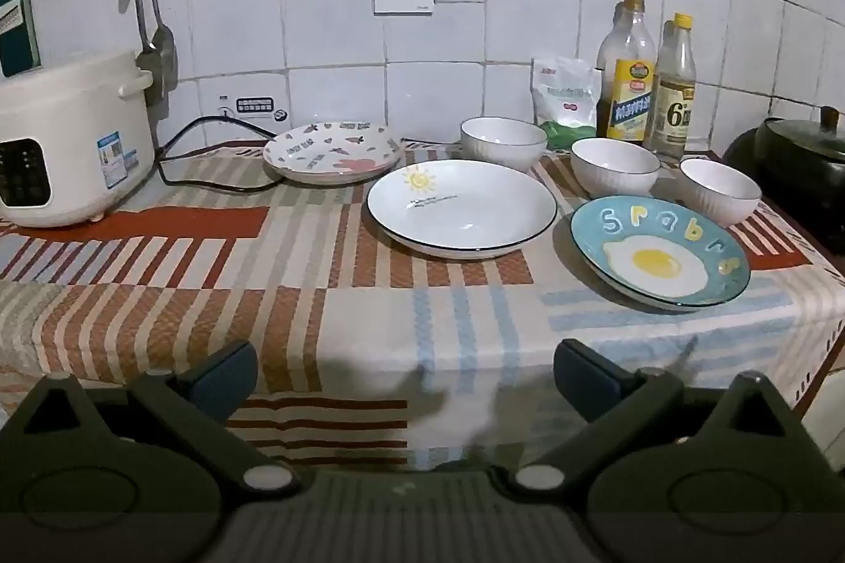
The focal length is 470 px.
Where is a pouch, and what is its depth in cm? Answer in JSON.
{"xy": [565, 97], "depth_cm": 66.8}
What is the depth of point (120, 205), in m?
0.57
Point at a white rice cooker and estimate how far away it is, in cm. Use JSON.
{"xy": [66, 138], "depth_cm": 44.5}
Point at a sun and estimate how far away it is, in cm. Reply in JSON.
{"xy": [420, 180], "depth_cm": 56.1}
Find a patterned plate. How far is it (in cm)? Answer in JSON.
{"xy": [332, 152], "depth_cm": 67.8}
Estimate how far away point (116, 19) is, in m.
0.60
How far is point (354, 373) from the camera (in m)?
0.35
